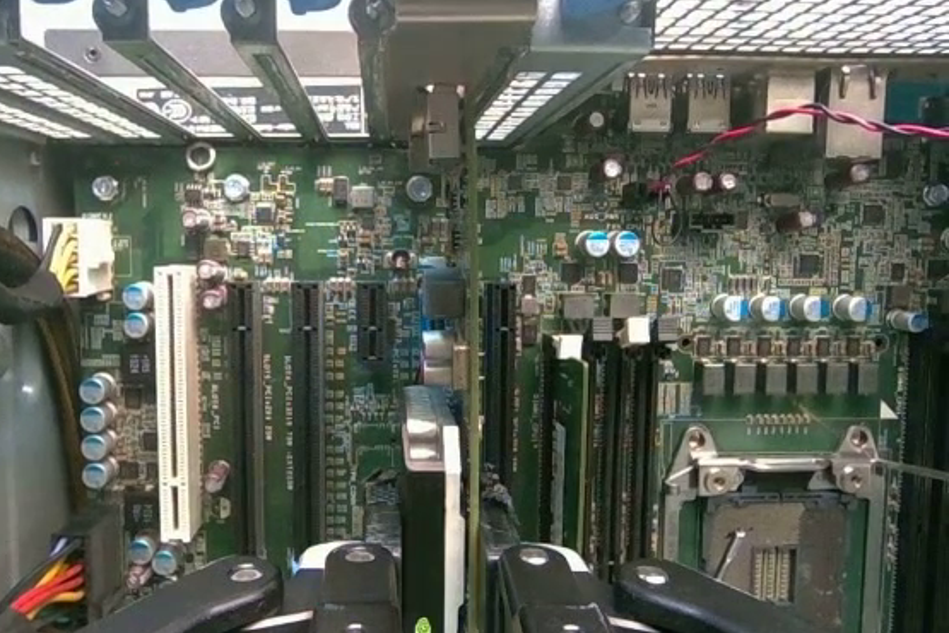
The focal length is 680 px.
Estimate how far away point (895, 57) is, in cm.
18.2
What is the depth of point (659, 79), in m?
0.199
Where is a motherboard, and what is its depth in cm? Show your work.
Location: (700, 325)
Endpoints: (85, 323), (905, 382)
Size in the image = sqrt((905 - 85)^2 + (382 - 323)^2) = 822 px
Real size ≈ 27.3 cm
Depth = focal length * real size / size in the image = 680 * 27.3 / 822 = 22.6 cm
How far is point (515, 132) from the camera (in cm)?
18.9
